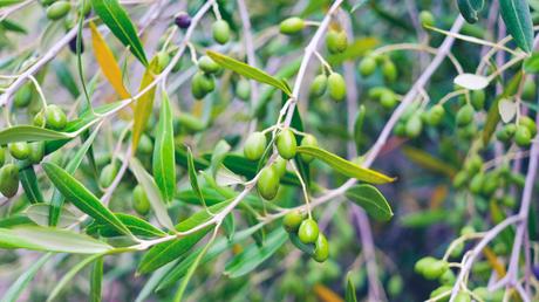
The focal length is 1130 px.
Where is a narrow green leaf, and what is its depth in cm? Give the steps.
Position in the image: (165, 152)
Opposite edges: (164, 93), (165, 200)
Size in pixels = √((165 − 164)² + (200 − 93)²) = 107 px
Physical size ≈ 5.9 cm
Distance = focal length × physical size / size in pixels = 1130 × 5.9 / 107 = 62.3 cm
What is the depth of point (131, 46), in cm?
66.7
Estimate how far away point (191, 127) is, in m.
0.821
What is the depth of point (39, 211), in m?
0.615
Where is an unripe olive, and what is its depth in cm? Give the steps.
Position in the image: (267, 183)
Opposite edges: (267, 199), (268, 166)
Size in pixels = √((268 − 267)² + (199 − 166)²) = 33 px
Physical size ≈ 1.7 cm
Distance = focal length × physical size / size in pixels = 1130 × 1.7 / 33 = 58.2 cm
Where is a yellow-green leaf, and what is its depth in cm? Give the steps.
Position in the image: (346, 165)
Opposite edges: (298, 148), (394, 180)
Size in pixels = √((394 − 298)² + (180 − 148)²) = 101 px
Physical size ≈ 5.4 cm
Distance = focal length × physical size / size in pixels = 1130 × 5.4 / 101 = 60.4 cm
